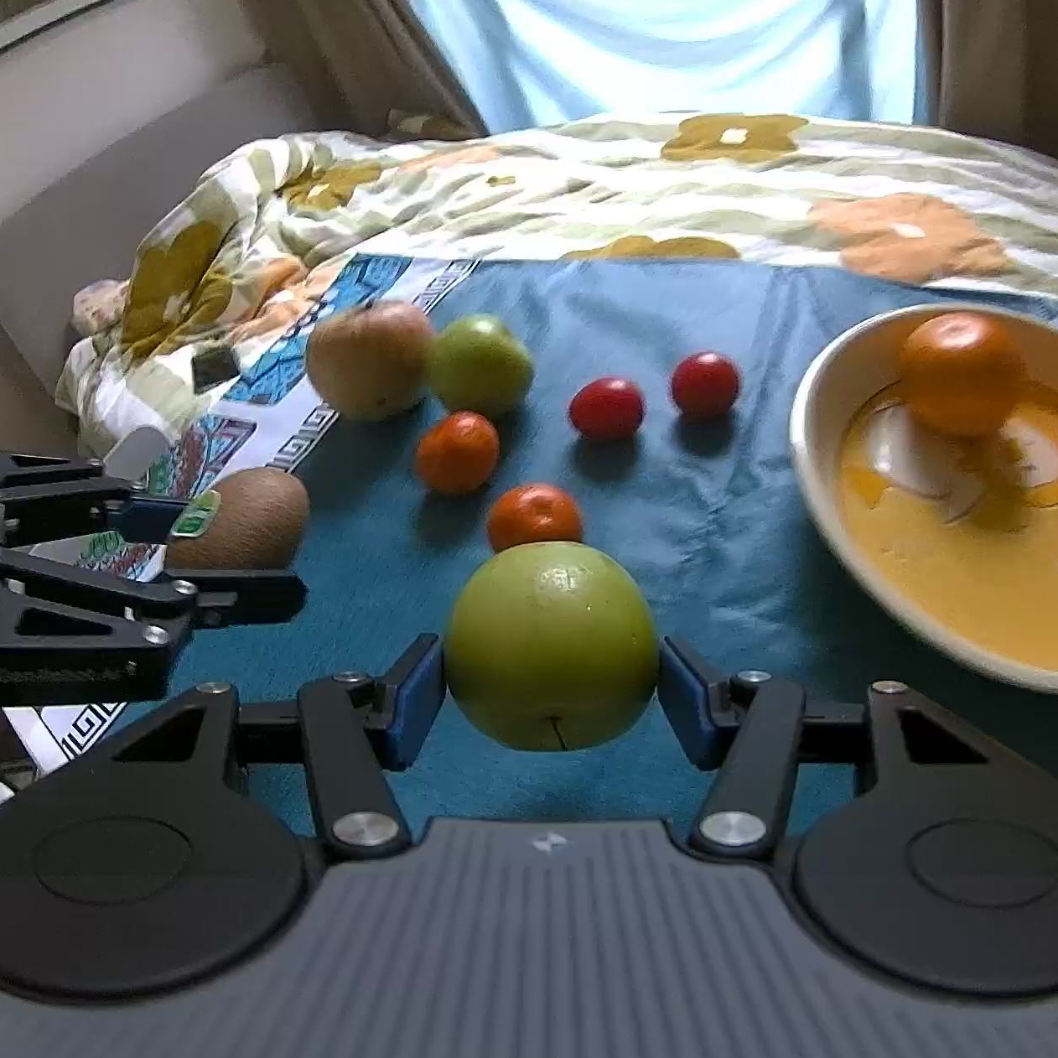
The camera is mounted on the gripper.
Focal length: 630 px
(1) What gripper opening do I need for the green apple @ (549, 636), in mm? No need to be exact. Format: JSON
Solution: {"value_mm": 46}
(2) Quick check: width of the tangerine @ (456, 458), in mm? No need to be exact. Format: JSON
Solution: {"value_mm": 40}
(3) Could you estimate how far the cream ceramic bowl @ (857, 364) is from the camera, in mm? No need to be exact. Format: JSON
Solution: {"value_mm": 251}
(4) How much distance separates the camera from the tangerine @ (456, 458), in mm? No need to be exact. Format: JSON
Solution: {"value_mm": 272}
